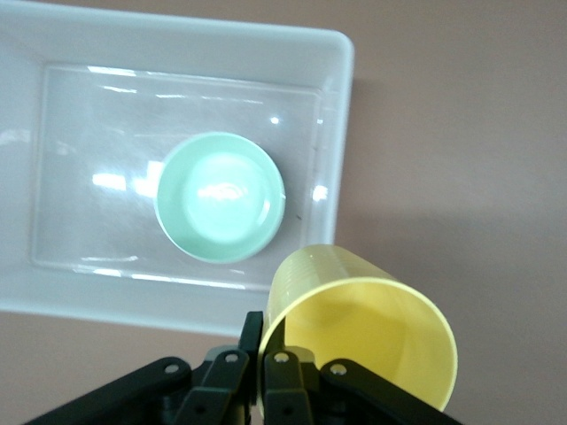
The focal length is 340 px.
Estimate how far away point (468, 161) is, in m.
0.356
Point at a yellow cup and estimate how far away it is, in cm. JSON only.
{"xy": [343, 309], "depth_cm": 20.6}
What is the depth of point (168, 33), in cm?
27.2
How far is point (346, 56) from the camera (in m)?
0.257
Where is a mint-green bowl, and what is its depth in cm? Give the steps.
Location: (221, 192)
Opposite edges: (205, 260), (236, 135)
Span in pixels = √((236 - 205)² + (260 - 135)²) = 129 px
Actual span ≈ 12.9 cm
Depth = focal length · actual span / span in pixels = 340 · 12.9 / 129 = 34.0 cm
